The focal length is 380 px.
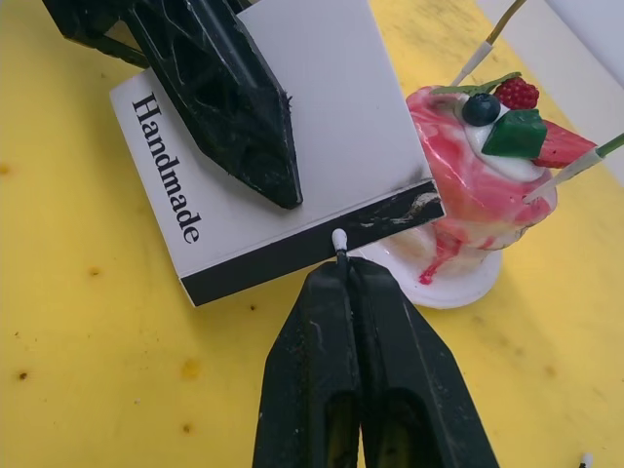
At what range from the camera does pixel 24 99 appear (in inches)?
6.70

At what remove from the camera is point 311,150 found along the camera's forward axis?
108mm

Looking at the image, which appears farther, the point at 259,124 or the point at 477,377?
the point at 477,377

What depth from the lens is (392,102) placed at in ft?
0.33

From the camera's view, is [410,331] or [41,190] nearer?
[410,331]

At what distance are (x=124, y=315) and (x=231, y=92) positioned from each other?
0.307ft

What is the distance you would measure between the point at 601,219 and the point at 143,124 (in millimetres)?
354

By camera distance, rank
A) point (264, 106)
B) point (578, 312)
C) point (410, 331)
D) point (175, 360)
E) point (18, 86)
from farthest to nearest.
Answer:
1. point (578, 312)
2. point (18, 86)
3. point (175, 360)
4. point (264, 106)
5. point (410, 331)

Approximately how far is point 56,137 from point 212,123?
0.11 m

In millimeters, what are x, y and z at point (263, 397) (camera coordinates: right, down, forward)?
(-7, 27, 62)

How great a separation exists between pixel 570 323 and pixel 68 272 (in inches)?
10.70

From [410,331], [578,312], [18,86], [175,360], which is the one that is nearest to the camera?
[410,331]

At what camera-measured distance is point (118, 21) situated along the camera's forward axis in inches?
4.52

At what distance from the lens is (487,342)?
202 millimetres

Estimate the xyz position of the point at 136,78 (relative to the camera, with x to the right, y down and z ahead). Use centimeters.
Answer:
(-5.5, -4.9, 12.1)

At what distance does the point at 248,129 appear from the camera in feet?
0.34

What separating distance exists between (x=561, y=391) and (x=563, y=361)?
0.02 metres

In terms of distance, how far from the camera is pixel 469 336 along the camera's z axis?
200mm

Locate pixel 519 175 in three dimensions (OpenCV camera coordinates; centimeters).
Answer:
(8.7, -2.4, 15.6)

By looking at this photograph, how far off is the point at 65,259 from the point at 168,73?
87 mm

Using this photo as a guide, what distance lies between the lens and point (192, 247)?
0.12m

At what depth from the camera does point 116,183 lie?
166mm
